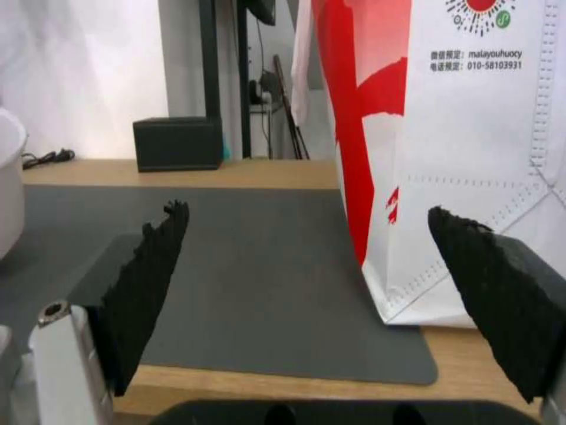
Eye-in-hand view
Input: Where along the depth axis is the point at 481,101, counting from the camera? Give it in mm.
Output: ~195 mm
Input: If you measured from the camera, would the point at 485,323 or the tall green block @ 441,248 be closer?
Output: Not visible
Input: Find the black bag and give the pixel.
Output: Black bag not found
